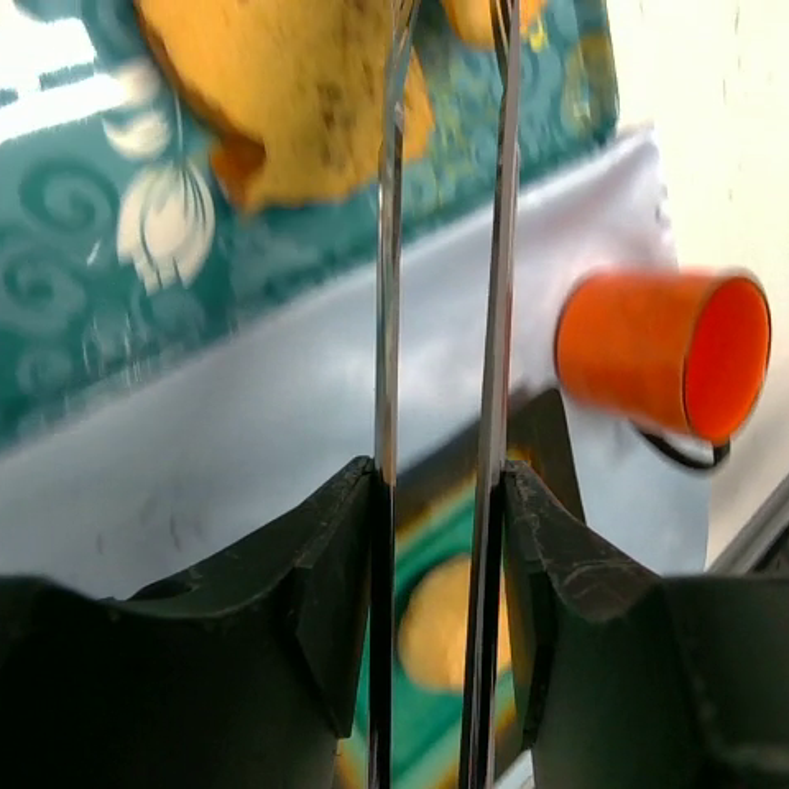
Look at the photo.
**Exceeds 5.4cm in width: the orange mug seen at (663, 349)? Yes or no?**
yes

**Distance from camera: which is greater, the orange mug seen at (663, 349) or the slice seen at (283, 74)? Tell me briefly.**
It would be the orange mug.

